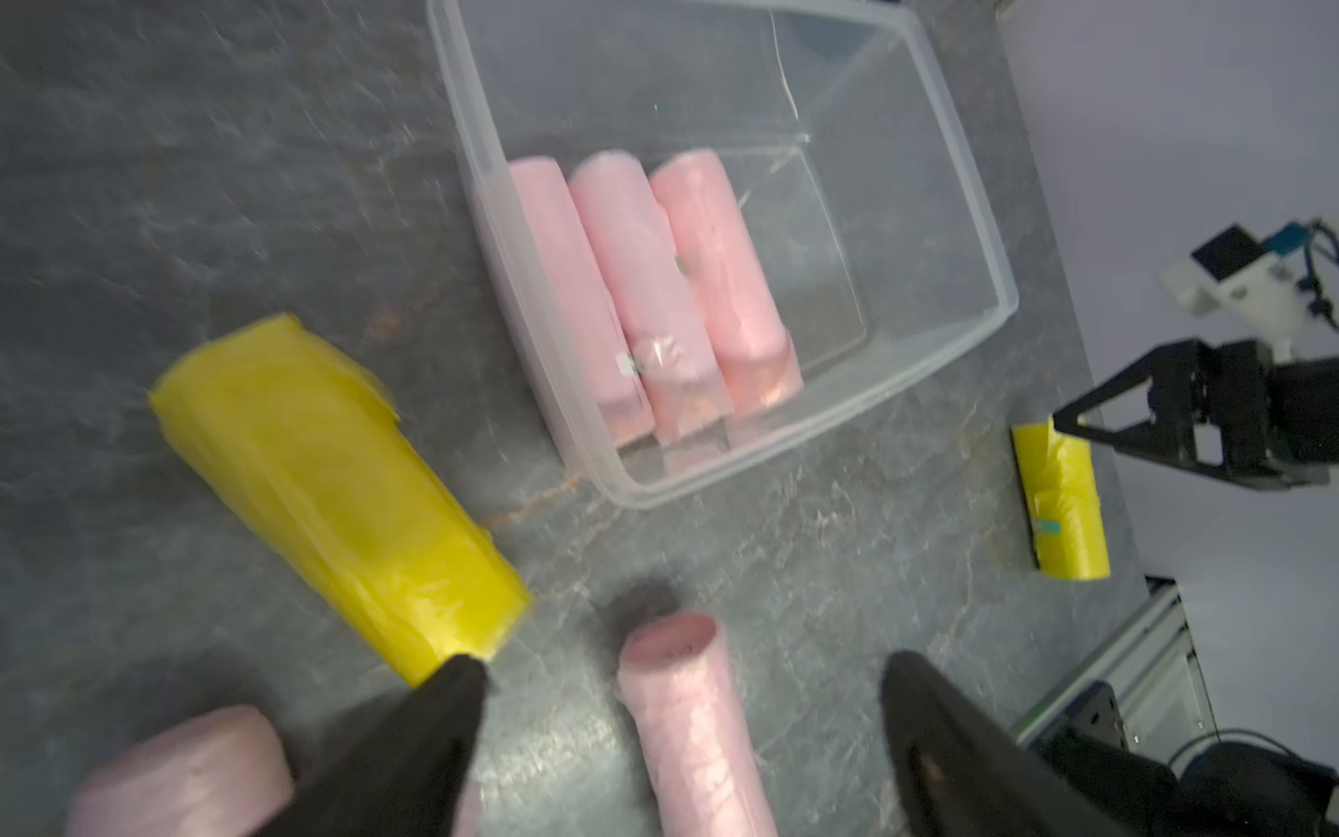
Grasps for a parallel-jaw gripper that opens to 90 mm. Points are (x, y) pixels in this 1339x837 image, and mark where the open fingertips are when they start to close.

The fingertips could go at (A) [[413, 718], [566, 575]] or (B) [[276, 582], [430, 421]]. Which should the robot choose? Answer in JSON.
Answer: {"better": "B", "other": "slips"}

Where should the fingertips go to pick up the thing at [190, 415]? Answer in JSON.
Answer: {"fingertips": [[274, 589], [447, 443]]}

